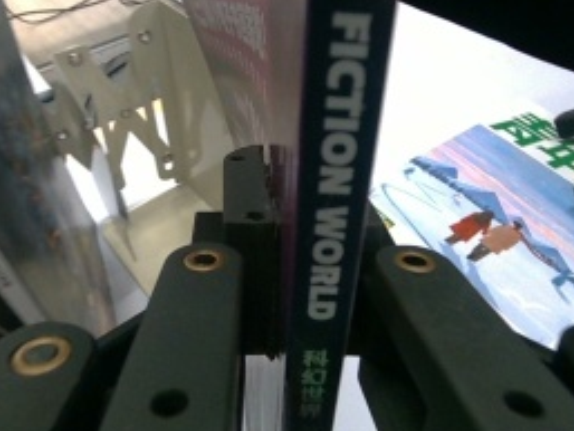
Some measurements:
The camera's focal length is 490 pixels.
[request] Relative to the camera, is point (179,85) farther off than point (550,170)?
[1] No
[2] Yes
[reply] 1
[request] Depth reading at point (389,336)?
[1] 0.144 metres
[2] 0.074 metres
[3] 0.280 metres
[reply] 2
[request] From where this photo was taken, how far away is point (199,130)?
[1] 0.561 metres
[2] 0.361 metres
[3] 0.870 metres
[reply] 2
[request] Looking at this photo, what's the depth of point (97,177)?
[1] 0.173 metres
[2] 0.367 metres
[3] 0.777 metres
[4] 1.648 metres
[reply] 2
